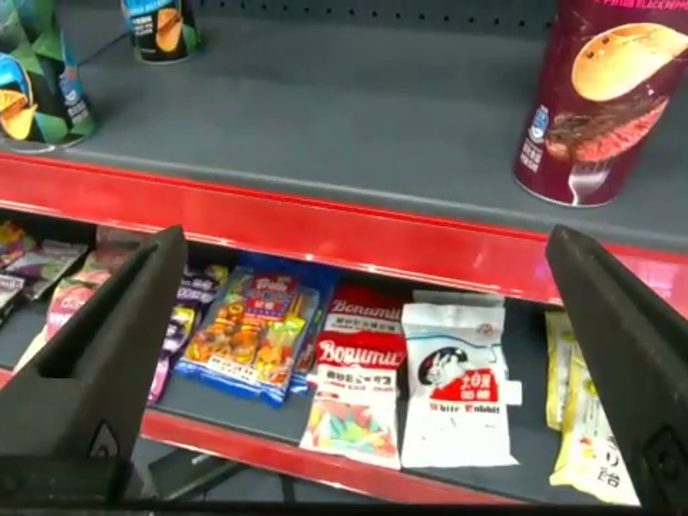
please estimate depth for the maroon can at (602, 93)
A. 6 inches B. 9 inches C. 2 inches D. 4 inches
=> B
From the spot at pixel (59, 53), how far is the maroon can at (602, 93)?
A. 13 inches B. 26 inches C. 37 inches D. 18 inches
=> A
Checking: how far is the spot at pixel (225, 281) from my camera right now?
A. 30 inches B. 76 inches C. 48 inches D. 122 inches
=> A
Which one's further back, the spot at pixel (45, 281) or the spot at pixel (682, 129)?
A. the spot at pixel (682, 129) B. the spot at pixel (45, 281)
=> B
